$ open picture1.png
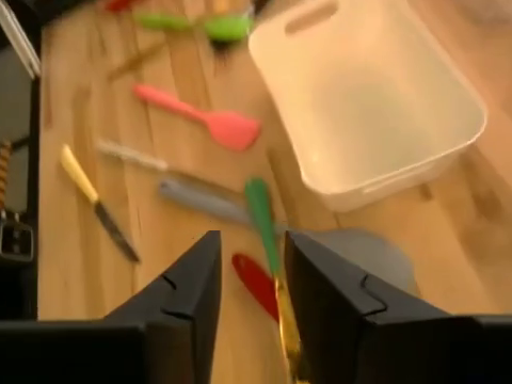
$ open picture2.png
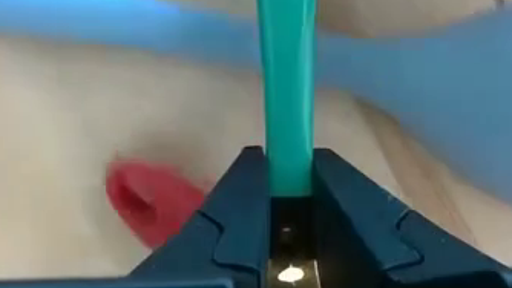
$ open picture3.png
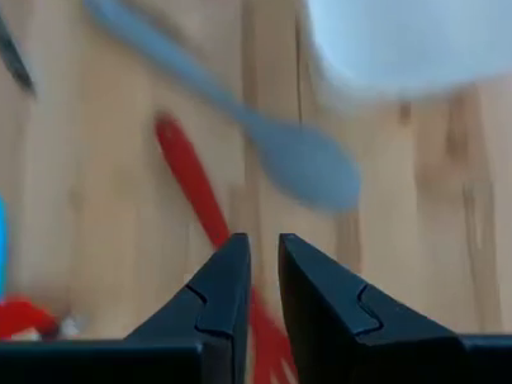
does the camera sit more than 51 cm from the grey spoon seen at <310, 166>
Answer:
No
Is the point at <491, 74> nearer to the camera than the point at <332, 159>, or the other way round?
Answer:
The point at <491, 74> is closer to the camera.
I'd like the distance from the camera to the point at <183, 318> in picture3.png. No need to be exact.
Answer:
Roughly 6 cm.
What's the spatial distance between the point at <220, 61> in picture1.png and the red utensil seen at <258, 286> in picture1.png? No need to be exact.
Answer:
29 cm
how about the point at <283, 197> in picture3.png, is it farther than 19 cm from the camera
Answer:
Yes
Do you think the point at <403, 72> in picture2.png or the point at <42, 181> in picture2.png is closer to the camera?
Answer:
The point at <403, 72> in picture2.png, I think.
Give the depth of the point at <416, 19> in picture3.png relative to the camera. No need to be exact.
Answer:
Somewhere near 34 cm.
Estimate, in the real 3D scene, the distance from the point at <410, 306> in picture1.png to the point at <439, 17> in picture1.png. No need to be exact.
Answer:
42 cm or so.
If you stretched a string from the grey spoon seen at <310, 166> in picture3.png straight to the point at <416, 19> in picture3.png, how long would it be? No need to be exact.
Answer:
Best guess: 15 cm.
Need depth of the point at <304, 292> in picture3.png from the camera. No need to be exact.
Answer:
Its depth is about 8 cm.
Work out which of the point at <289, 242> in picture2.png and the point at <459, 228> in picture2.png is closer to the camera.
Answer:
It's the point at <289, 242> in picture2.png.
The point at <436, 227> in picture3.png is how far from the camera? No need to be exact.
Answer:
Around 32 cm.
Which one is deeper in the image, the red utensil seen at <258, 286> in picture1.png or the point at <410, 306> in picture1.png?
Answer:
The red utensil seen at <258, 286> in picture1.png.
